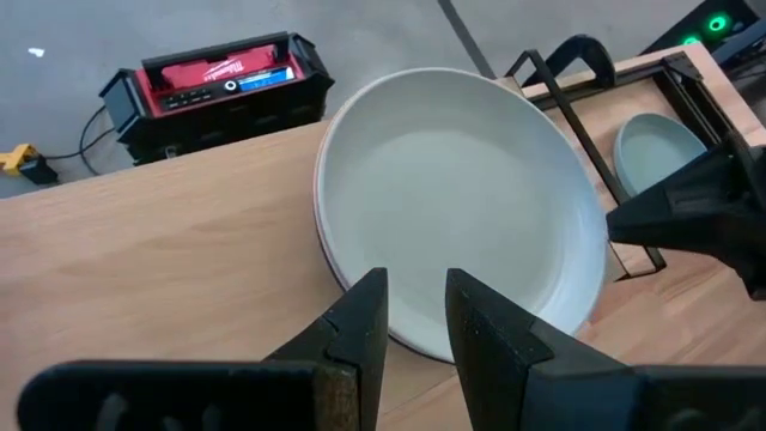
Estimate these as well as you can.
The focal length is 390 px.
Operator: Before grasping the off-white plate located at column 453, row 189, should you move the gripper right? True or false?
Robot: true
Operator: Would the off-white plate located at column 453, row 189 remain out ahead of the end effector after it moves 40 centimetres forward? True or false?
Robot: false
